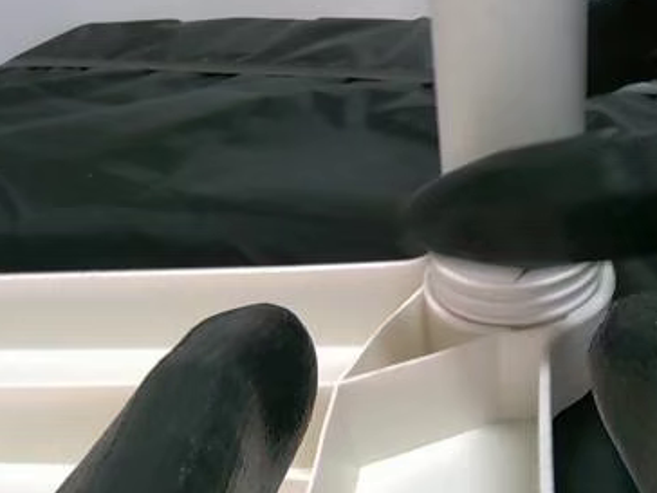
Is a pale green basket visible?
no
Is a rib in the frame?
yes
